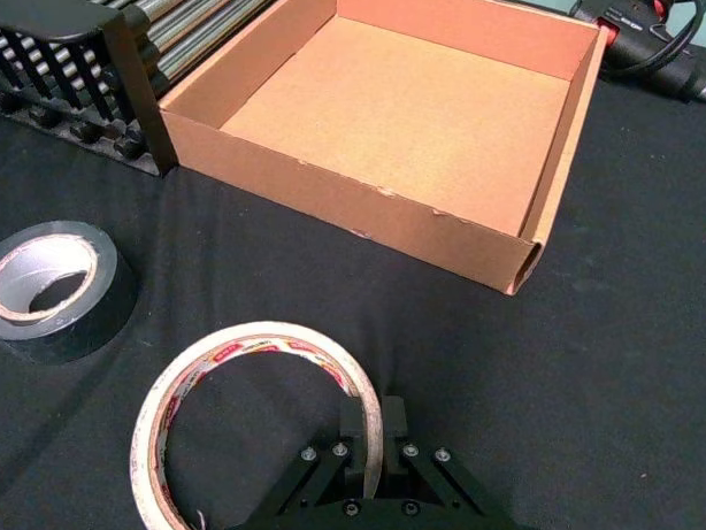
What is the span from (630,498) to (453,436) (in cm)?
6.8

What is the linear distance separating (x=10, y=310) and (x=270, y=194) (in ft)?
0.411

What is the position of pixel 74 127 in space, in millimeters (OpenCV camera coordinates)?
(-159, -79, 258)

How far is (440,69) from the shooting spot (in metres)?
0.323

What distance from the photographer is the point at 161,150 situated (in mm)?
244

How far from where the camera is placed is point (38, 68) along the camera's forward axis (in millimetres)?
266

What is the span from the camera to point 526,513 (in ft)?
0.531

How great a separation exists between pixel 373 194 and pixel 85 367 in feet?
0.473

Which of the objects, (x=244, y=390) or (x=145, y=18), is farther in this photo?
(x=145, y=18)

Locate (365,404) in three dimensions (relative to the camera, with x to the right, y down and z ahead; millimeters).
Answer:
(5, 54, 175)

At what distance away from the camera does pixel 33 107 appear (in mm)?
268

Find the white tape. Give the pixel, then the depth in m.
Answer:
(256, 425), 0.178 m

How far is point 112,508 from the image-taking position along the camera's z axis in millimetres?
160

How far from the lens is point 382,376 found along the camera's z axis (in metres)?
0.191

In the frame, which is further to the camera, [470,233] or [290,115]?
[290,115]

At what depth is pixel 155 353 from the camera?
0.195 m

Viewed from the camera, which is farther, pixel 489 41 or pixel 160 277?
pixel 489 41
